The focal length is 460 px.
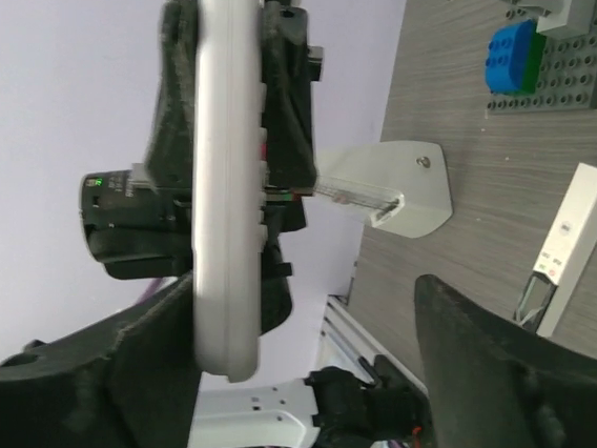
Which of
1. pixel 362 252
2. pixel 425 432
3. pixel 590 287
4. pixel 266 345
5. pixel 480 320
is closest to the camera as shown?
pixel 480 320

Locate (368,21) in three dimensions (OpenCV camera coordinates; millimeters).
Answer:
(119, -343, 766)

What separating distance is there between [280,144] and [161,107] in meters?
0.042

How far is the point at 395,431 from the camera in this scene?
536mm

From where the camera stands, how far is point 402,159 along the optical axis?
0.552 metres

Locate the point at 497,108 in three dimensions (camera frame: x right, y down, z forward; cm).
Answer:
(21.5, -12.4, 48.0)

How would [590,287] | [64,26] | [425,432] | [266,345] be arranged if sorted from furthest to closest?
[266,345]
[64,26]
[425,432]
[590,287]

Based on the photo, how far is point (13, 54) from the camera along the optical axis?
629mm

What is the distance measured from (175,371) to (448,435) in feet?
0.229

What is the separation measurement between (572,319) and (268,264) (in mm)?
269

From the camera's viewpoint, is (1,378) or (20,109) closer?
(1,378)

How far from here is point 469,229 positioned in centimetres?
51.2

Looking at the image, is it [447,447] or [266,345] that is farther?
[266,345]

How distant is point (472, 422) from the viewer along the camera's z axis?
0.093 m

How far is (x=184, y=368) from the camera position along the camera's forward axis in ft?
0.396

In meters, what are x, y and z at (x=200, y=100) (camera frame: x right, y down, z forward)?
(-0.025, -0.032, 0.120)

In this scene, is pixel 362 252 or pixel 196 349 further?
pixel 362 252

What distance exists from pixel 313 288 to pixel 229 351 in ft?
2.432

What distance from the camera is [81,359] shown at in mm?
78

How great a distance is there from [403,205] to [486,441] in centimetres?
46.1

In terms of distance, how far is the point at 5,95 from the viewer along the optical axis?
0.637m

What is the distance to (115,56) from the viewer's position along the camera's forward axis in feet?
2.186
